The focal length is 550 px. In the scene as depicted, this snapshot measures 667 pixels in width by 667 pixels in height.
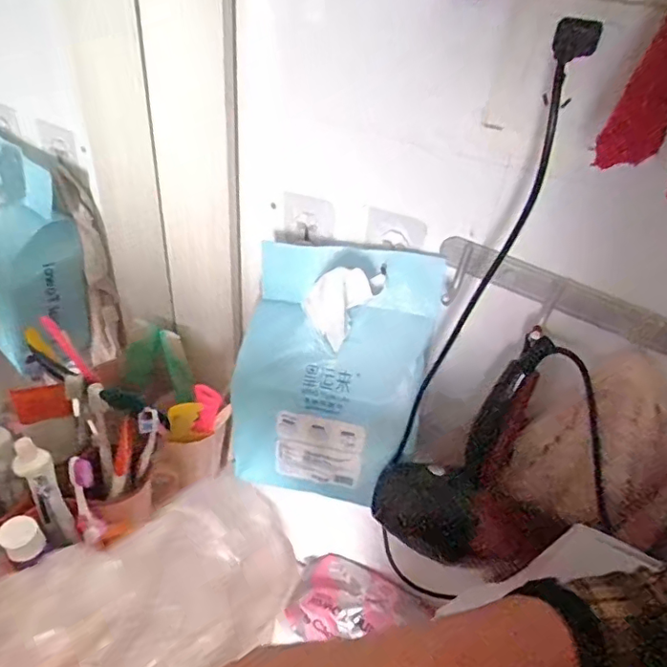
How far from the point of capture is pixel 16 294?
65.1cm

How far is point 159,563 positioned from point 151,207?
409 millimetres

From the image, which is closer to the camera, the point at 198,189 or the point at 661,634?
the point at 661,634

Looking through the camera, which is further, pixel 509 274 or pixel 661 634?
pixel 509 274

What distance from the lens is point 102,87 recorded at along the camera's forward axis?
54.2 centimetres

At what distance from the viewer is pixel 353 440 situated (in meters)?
0.527

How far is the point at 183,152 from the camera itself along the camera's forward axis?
53.4 cm

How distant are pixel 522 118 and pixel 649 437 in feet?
0.897

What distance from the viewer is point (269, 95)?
0.489 m

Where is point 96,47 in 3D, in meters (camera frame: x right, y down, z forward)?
(-0.227, -0.273, 0.520)

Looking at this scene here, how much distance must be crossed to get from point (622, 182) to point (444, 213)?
0.142m

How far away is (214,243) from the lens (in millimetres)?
577

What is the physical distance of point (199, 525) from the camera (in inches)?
12.64

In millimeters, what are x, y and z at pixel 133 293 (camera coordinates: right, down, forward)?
(-252, -50, 686)

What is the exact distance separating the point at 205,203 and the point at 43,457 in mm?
287

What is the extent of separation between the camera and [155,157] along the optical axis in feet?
1.822

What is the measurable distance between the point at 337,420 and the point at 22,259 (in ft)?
1.398

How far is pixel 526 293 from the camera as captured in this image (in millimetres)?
460

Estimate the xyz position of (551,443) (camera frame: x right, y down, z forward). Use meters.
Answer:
(0.195, 0.099, 0.488)

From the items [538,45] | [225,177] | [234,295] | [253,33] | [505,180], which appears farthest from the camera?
[234,295]

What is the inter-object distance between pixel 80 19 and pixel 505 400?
53.0 centimetres

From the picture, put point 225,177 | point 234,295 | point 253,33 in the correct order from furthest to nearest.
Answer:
point 234,295, point 225,177, point 253,33

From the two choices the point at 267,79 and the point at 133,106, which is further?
the point at 133,106
